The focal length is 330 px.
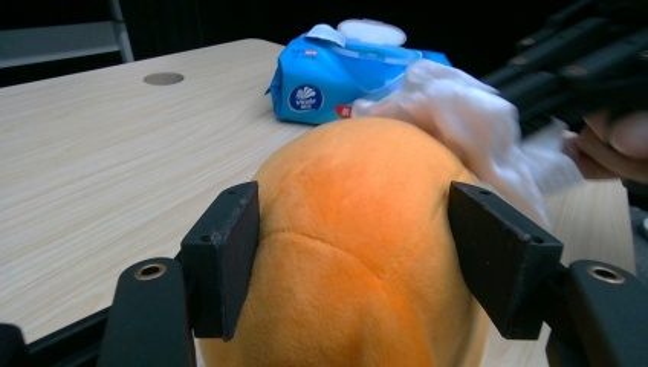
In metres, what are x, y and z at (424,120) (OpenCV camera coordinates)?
(0.039, -0.025, 0.128)

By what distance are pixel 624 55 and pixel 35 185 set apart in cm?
35.5

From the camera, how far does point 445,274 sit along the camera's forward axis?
0.282 feet

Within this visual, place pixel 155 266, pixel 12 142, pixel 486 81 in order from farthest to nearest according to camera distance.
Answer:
pixel 12 142 → pixel 486 81 → pixel 155 266

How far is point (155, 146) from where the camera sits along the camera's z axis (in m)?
0.30

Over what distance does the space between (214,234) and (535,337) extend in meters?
0.07

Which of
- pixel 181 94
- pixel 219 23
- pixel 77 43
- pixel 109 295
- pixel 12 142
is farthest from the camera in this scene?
pixel 77 43

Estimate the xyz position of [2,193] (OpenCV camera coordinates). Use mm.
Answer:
(-231, 7, 237)

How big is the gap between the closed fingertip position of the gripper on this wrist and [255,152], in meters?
0.21

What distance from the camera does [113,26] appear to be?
1.72 meters

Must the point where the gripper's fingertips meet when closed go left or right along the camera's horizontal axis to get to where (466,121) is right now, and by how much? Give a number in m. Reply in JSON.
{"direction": "right", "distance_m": 0.043}

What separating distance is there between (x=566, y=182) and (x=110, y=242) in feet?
0.83

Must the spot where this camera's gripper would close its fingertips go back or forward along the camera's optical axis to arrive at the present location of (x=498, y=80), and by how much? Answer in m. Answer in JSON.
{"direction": "forward", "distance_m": 0.028}

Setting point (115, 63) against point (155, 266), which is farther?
point (115, 63)

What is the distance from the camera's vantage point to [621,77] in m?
0.13

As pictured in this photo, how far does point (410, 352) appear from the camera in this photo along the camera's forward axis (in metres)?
0.08

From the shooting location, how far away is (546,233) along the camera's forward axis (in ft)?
0.23

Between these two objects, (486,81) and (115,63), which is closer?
(486,81)

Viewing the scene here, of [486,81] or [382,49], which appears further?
[382,49]

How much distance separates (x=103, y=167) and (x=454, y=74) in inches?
10.80

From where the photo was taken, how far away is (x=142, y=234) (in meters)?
0.22

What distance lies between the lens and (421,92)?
0.13 m

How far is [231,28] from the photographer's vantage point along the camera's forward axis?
1.41 meters

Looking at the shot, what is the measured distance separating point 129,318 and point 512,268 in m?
0.07

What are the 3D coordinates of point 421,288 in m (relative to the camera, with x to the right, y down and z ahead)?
(0.024, 0.026, 0.083)

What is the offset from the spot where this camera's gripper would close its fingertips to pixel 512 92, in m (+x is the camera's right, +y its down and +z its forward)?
(0.066, -0.044, 0.018)

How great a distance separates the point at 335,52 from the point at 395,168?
276 millimetres
